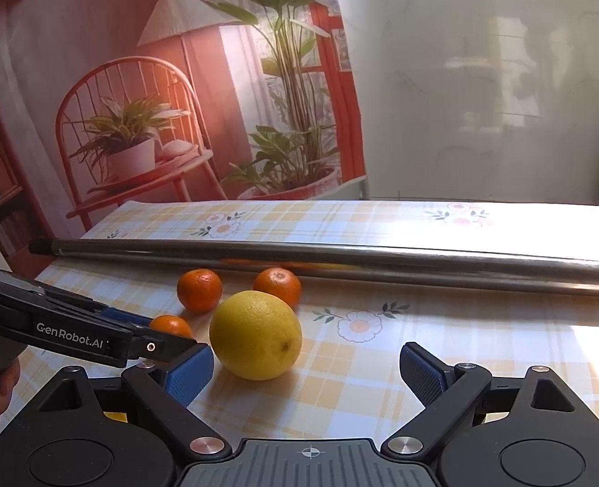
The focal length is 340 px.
Which is further off, the lemon @ (255, 335) or the spot at pixel (523, 216)?
Answer: spot at pixel (523, 216)
Which is further off, the spot at pixel (561, 126) or the spot at pixel (204, 415)?
Answer: spot at pixel (561, 126)
Which is further off, the spot at pixel (493, 248) or the spot at pixel (551, 177)?
Answer: spot at pixel (551, 177)
Which is further off, the spot at pixel (404, 57) or the spot at pixel (457, 289)?
Answer: spot at pixel (404, 57)
how far is it the spot at pixel (204, 415) to the spot at pixel (551, 177)
Answer in cm. Digits only.
Answer: 141.6
How far are the lemon @ (255, 335) and the spot at pixel (561, 126) from each other? Answer in cm. Digits only.
Answer: 134.8
